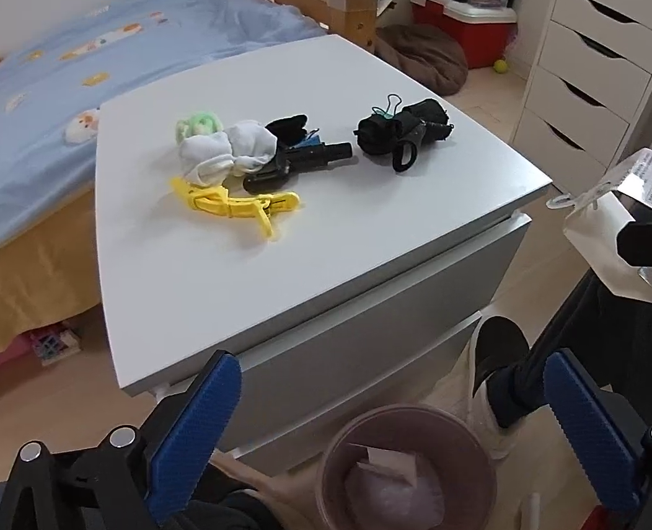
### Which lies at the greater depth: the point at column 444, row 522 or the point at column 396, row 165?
the point at column 444, row 522

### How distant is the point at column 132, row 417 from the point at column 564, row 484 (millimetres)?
about 813 mm

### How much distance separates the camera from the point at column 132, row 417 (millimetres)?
about 636 mm

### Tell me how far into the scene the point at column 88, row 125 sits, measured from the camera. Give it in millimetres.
about 476 mm

